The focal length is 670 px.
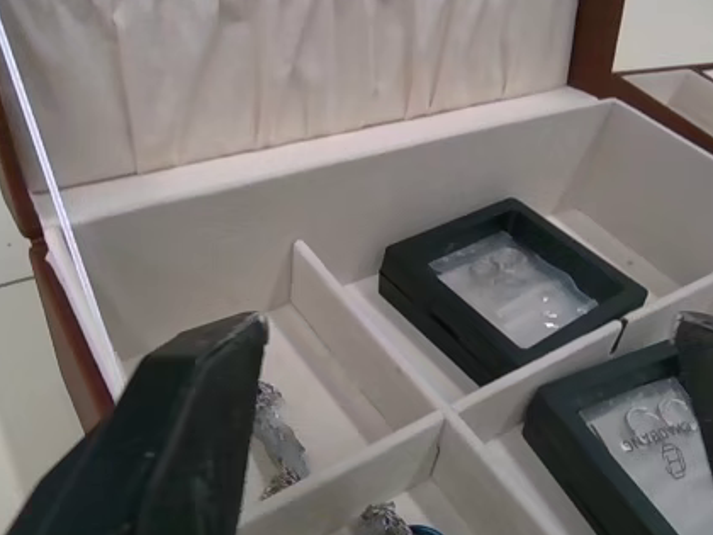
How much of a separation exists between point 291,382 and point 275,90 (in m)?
0.089

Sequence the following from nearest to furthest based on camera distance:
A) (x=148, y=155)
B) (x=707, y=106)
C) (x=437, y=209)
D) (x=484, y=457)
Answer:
(x=484, y=457) → (x=148, y=155) → (x=437, y=209) → (x=707, y=106)

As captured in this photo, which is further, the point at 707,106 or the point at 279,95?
the point at 707,106

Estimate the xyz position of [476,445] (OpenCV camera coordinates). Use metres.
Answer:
(0.029, 0.043, 0.160)

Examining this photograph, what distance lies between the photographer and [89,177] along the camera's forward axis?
190 mm

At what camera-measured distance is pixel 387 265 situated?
233mm

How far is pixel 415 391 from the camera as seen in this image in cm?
17.7

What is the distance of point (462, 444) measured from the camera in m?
0.163

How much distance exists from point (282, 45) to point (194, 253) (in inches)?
2.70

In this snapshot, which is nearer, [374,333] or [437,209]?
[374,333]

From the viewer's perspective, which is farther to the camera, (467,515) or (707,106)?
(707,106)

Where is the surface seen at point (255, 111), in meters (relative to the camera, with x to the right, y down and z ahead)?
(-0.031, -0.048, 0.208)

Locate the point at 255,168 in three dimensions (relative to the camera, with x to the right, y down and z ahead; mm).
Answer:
(-30, -30, 208)

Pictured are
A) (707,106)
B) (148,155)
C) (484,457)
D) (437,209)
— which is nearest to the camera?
(484,457)

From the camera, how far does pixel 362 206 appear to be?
0.217m

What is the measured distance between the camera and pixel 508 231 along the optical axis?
258 mm

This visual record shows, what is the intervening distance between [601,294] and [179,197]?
0.146 m

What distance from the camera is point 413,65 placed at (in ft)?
0.765

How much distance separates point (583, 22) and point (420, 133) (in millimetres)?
96

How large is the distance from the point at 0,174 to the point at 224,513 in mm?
125

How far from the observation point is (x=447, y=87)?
0.805 ft

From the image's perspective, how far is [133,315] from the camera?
0.630 ft

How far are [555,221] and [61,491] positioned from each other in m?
0.248
